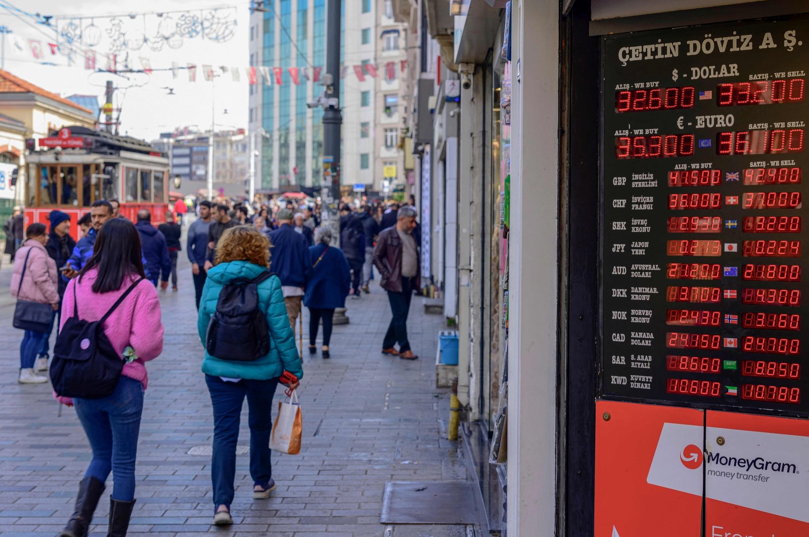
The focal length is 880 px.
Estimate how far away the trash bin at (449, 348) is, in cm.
922.7
